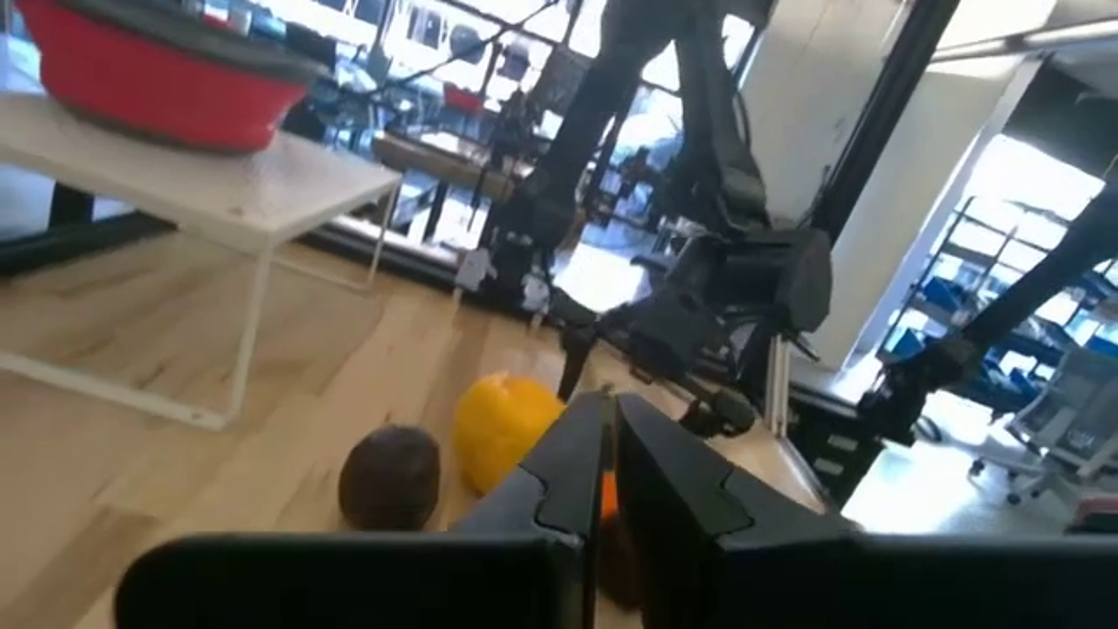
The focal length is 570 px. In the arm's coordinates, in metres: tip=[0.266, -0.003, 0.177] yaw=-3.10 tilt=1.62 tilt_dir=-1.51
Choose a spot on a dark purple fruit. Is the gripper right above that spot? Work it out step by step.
Dark purple fruit: pixel (390, 470)
Going straight down, the gripper lands: below the image
Error right in the image ≈ -0.057 m
Error up in the image ≈ 0.167 m
Image right, in the arm's axes = (cos(yaw), sin(yaw)) = (cos(-3.10), sin(-3.10)) = (-0.999, -0.042)
Image up, in the arm's axes = (-sin(yaw), cos(yaw)) = (0.042, -0.999)
Move = error right × image right + error up × image up = -0.057 × (-0.999, -0.042) + 0.167 × (0.042, -0.999) = (0.064, -0.164) m
New position = tip + move = (0.266, -0.003) + (0.064, -0.164) = (0.330, -0.167) m
Distance to move = √(0.064² + (-0.164)²) = 0.176 m
Lined up (within 0.02 m)? 0.176 ≥ 0.02, so no
